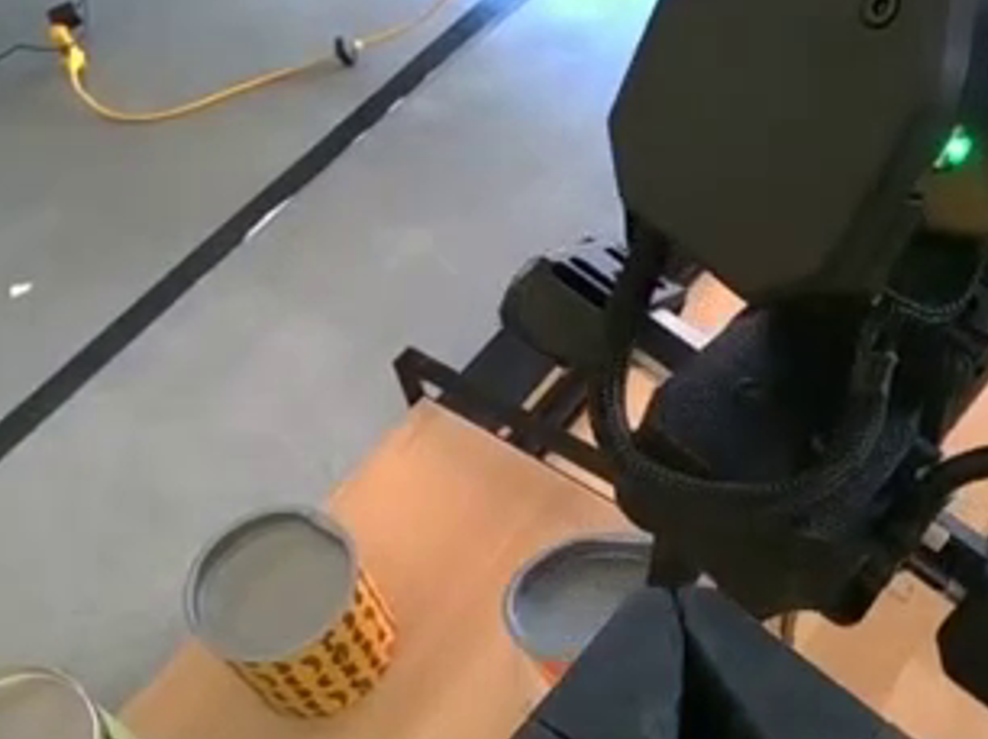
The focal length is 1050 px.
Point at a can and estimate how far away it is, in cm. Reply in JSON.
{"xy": [285, 608], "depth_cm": 38.2}
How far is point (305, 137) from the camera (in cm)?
222.2
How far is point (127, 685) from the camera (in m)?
1.521
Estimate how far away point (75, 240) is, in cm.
211.8
